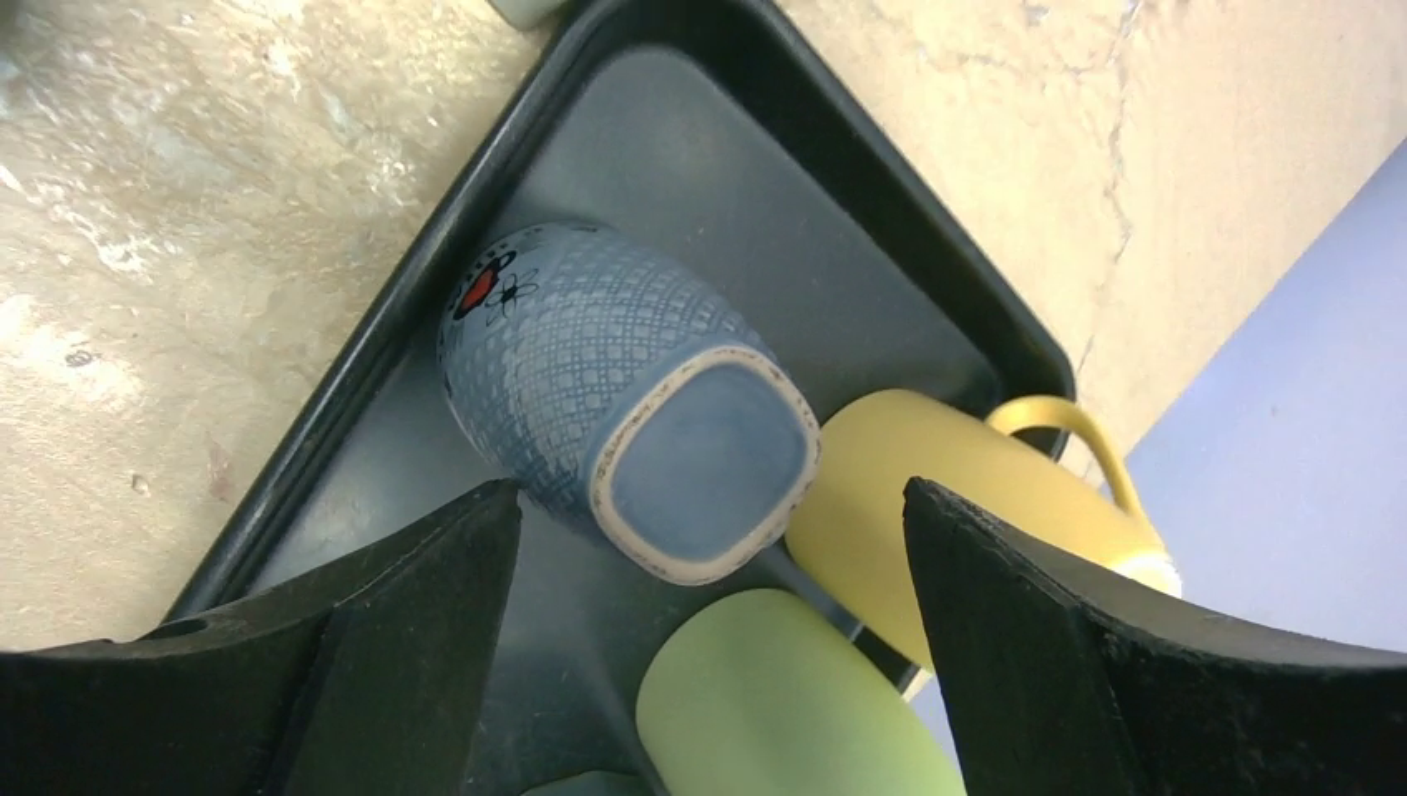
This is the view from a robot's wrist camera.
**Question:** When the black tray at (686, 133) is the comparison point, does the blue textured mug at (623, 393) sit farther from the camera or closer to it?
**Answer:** closer

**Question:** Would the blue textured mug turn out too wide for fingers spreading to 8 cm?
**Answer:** nope

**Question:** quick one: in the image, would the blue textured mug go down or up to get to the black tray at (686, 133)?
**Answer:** up

